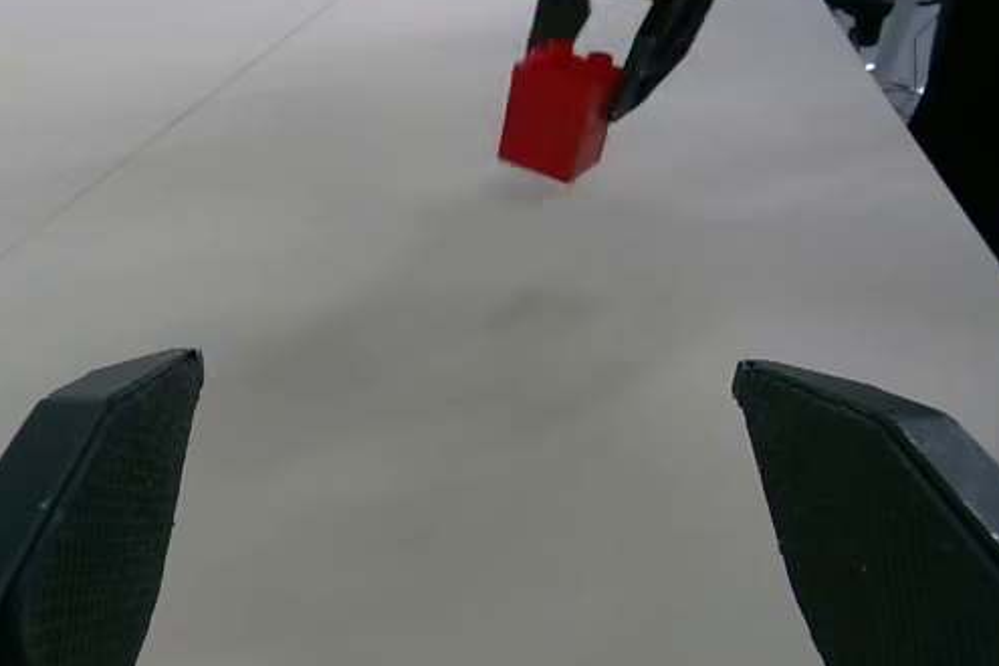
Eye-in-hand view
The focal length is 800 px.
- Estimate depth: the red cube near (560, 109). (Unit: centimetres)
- 31.2 centimetres
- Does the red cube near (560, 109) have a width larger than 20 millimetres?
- yes
